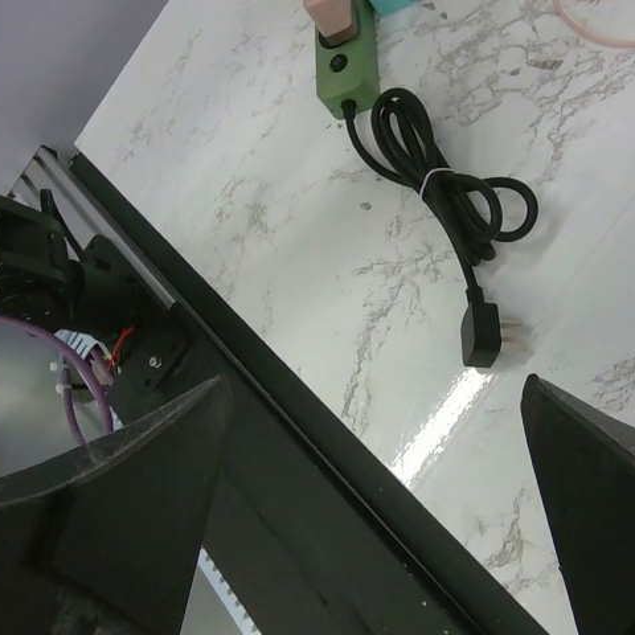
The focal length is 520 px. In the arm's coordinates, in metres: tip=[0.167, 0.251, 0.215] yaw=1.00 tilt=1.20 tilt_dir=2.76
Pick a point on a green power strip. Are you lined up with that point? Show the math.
Green power strip: pixel (347, 66)
Spot straight below the gripper: (519, 434)
Gap right in the picture ≈ -0.107 m
Gap up in the picture ≈ 0.296 m
Picture right, in the arm's axes = (cos(yaw), sin(yaw)) = (cos(1.00), sin(1.00)) = (0.540, 0.841)
Picture up, in the arm's axes = (-sin(yaw), cos(yaw)) = (-0.841, 0.540)
Move = gap right * picture right + gap up * picture up = -0.107 * (0.540, 0.841) + 0.296 * (-0.841, 0.540) = (-0.307, 0.070) m
Goal = tip + move = (0.167, 0.251) + (-0.307, 0.070) = (-0.140, 0.321) m
Length of the move = sqrt((-0.307)^2 + 0.070^2) = 0.315 m
Lined up (within 0.02 m)? 0.315 >= 0.02, so no
